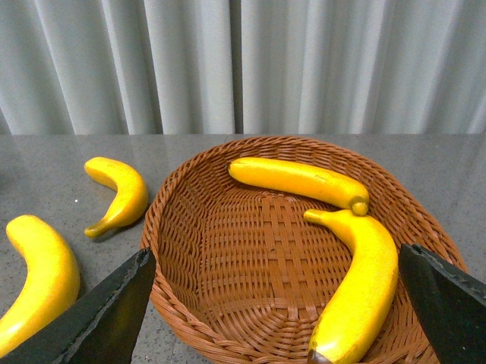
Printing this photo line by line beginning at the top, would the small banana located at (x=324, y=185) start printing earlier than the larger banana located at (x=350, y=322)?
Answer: yes
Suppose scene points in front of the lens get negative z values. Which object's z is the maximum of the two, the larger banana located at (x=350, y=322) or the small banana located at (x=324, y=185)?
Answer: the larger banana
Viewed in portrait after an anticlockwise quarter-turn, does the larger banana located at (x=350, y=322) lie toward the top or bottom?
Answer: top
